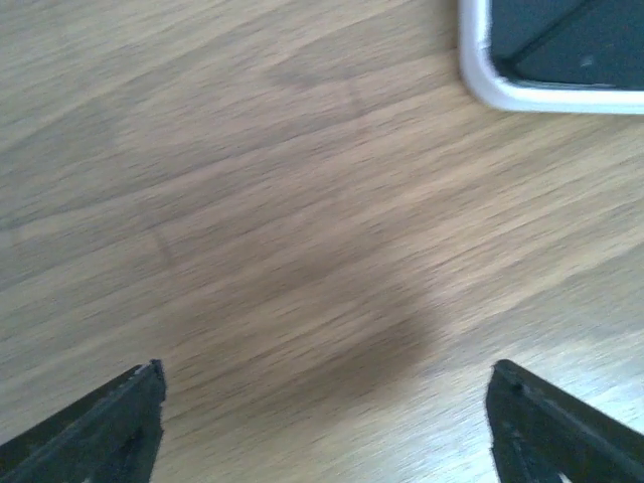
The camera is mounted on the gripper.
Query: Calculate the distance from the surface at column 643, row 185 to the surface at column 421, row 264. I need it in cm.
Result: Just about 7.3 cm.
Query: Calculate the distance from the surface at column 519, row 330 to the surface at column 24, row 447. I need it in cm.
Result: Just about 11.6 cm.
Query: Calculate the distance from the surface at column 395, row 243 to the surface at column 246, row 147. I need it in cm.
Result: Just about 4.9 cm.
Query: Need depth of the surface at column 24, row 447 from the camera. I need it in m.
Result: Its depth is about 0.059 m.
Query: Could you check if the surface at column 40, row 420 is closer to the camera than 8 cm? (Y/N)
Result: N.
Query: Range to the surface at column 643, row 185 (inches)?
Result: Approximately 4.6 in.
